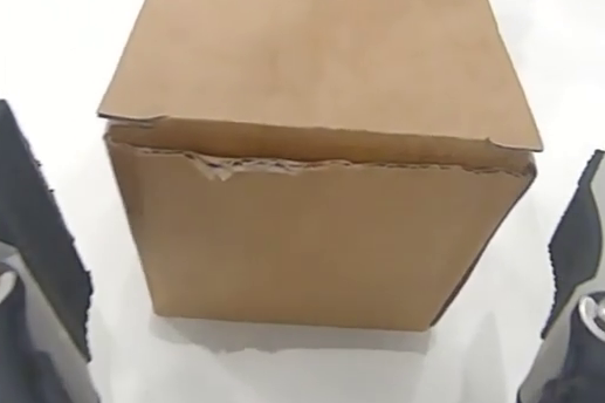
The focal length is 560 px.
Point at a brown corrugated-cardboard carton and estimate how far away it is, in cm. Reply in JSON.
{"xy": [322, 136], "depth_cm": 9.8}
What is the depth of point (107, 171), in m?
0.202
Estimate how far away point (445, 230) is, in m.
0.115
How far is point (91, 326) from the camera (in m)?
0.167
